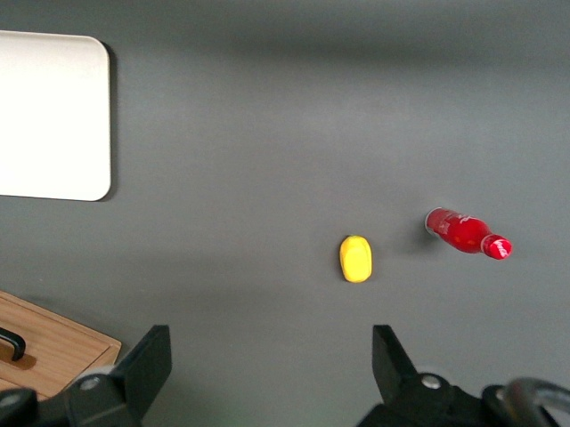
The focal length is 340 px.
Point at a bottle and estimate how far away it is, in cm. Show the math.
Pixel: (464, 231)
Endpoints: (462, 251), (474, 217)
Span in the image = √((474 − 462)² + (251 − 217)²) = 36 px
Real span ≈ 5.0 cm
Depth = focal length × real span ÷ span in the image = 340 × 5.0 ÷ 36 = 47.2 cm
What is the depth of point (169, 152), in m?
0.576
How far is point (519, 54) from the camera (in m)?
0.543
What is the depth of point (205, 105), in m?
0.563
